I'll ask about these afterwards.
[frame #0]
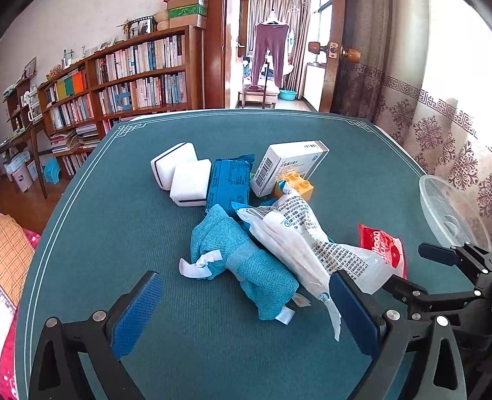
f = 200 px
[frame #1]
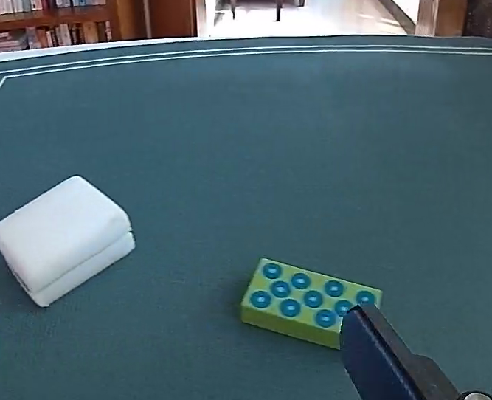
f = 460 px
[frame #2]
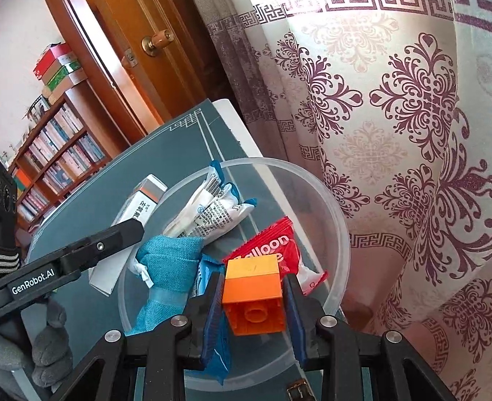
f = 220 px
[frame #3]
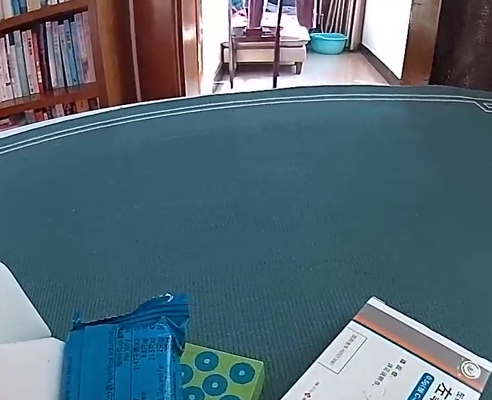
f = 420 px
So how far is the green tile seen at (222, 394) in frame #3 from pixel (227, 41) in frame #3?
323.8 cm

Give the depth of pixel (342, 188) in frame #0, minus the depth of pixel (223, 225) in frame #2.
8.3 cm

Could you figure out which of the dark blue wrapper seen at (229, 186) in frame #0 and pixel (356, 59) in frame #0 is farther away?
pixel (356, 59) in frame #0

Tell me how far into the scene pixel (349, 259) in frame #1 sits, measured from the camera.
24.0 cm

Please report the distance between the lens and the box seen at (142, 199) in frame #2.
16.6 cm

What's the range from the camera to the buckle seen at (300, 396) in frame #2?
10.8 cm

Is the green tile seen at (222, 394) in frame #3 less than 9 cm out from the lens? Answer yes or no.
no

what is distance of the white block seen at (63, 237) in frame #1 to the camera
20.4 cm

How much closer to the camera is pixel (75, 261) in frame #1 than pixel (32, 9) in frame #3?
81.0 cm

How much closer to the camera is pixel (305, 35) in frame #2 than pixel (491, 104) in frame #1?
19.5 cm

